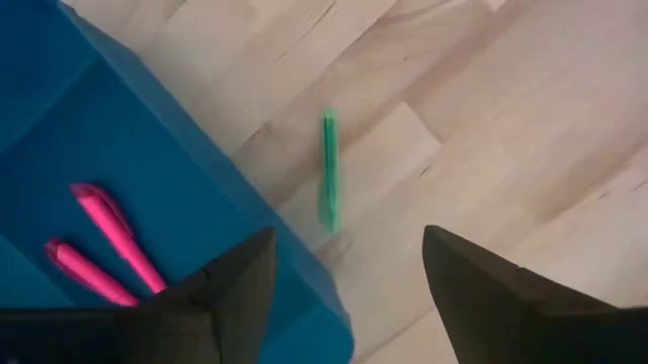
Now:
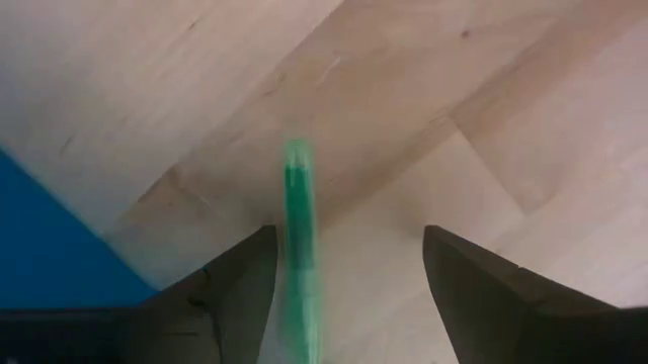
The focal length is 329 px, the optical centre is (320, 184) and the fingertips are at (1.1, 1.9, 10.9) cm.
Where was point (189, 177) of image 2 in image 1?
[276, 127]
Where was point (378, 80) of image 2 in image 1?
[366, 78]
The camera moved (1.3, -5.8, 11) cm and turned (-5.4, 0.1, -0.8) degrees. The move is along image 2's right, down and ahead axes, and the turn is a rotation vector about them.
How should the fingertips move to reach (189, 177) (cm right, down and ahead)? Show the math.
In image 1: (276, 127)
Lens distortion: small
With the camera's turn undone = (276, 127) rotated by (5.4, -0.1, 0.8) degrees = (276, 94)
Parallax in x = 276 - 189 = 87 px
Pixels from centre = 276 - 320 = -44 px
Depth = (focal length * move right - pixels from centre * move ahead) / parallax = (329 * 1.3 - (-44) * 11) / 87 = (427.7 - (-484)) / 87 = 911.7 / 87 = 10.5 cm
Right of the camera = (x - centre x) * depth / focal length = (189 - 320) * 10.5 / 329 = -4.2 cm
Down from the camera = (y - centre y) * depth / focal length = (177 - 184) * 10.5 / 329 = -0.2 cm
From the fingertips = (right, down, depth) - fingertips = (-4.2, -0.2, 10.5) - (1.1, 1.9, 10.9) = (-5.3, -2.1, -0.4) cm
Would closing now pinch that exact spot? no
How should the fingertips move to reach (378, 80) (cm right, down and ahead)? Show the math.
In image 1: (366, 78)
Lens distortion: small
With the camera's turn undone = (366, 78) rotated by (5.4, -0.1, 0.8) degrees = (369, 43)
Parallax in y = 43 - 80 = -37 px
Pixels from centre = 43 - 184 = -141 px
Depth = (focal length * move down - pixels from centre * move ahead) / parallax = (329 * (-5.8) - (-141) * 11) / (-37) = (-1908.2 - (-1551)) / (-37) = -357.2 / (-37) = 9.7 cm
Right of the camera = (x - centre x) * depth / focal length = (378 - 320) * 9.7 / 329 = 1.7 cm
Down from the camera = (y - centre y) * depth / focal length = (80 - 184) * 9.7 / 329 = -3.1 cm
From the fingertips = (right, down, depth) - fingertips = (1.7, -3.1, 9.7) - (1.1, 1.9, 10.9) = (0.6, -5.0, -1.2) cm
Would closing now pinch that exact spot? no
